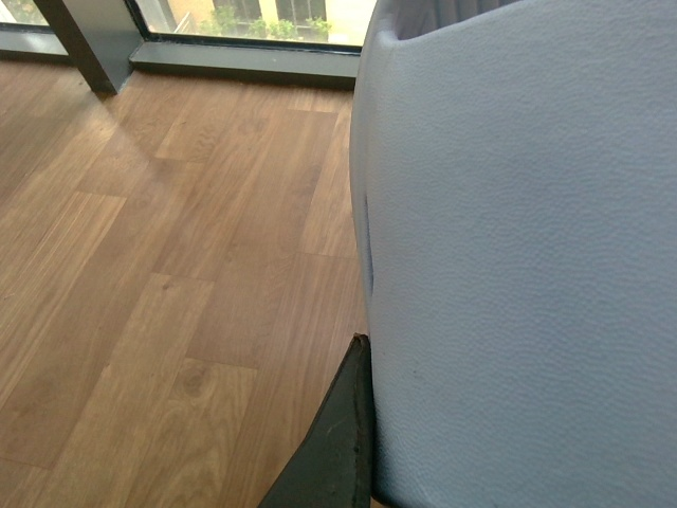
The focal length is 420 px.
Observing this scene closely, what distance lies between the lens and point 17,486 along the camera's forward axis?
526 mm

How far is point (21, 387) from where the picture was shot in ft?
1.97

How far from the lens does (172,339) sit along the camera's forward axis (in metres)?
0.61

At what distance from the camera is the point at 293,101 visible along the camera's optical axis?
0.89 m

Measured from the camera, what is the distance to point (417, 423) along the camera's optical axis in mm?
70

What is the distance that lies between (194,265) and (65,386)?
0.25 meters

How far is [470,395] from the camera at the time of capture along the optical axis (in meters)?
0.07

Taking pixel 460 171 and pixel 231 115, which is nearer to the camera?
pixel 460 171

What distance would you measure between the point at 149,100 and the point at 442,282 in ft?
3.41

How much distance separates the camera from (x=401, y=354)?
7.0cm

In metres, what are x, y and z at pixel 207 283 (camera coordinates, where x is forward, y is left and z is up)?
(0.662, 0.204, -0.036)

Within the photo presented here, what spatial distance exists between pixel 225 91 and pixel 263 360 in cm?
63.9

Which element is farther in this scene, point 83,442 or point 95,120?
point 95,120

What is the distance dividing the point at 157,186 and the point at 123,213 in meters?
0.08

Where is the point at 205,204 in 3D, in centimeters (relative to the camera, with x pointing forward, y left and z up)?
(75.6, 23.7, 9.9)

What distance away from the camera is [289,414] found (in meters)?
0.53

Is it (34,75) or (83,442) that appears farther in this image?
(34,75)
